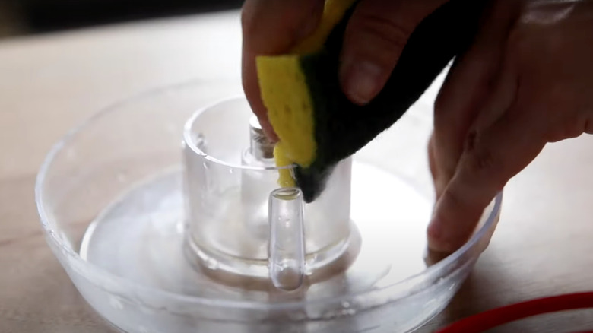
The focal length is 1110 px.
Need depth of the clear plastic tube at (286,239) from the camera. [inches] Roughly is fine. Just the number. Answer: 18
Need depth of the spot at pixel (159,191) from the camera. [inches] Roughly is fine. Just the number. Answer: 22
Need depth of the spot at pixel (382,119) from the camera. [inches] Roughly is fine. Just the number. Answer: 18
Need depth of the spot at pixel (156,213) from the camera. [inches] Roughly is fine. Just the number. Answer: 21
